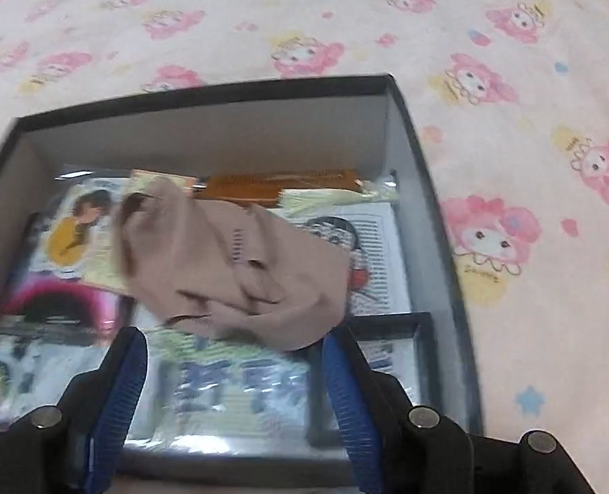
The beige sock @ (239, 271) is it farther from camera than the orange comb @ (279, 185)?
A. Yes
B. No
B
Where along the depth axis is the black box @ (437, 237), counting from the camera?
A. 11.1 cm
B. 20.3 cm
B
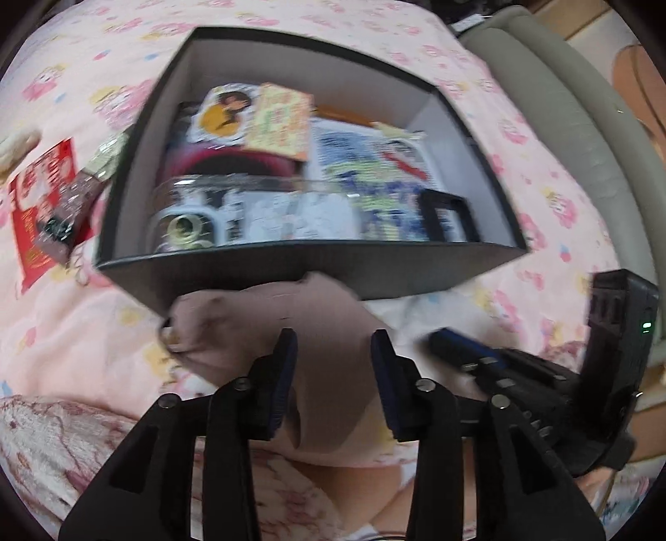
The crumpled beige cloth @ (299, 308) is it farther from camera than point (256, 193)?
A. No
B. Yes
A
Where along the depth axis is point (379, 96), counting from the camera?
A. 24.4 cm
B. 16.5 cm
A
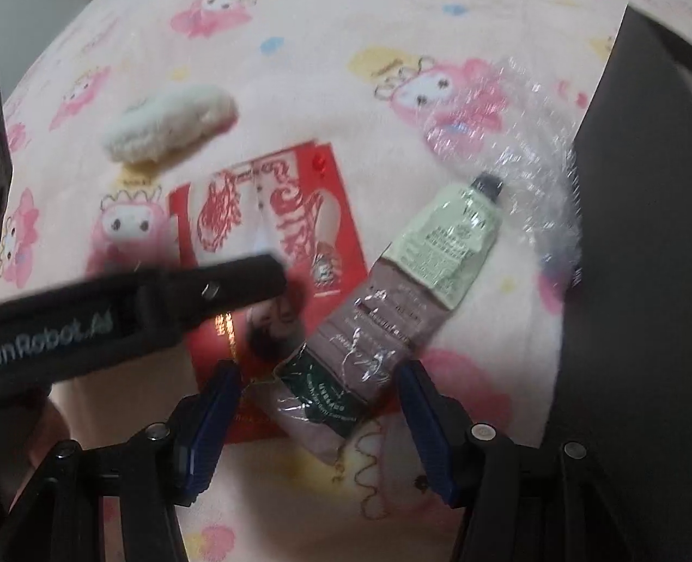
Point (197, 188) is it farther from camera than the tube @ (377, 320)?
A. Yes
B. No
A
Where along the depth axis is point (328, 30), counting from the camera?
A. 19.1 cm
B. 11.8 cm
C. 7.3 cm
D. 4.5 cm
A
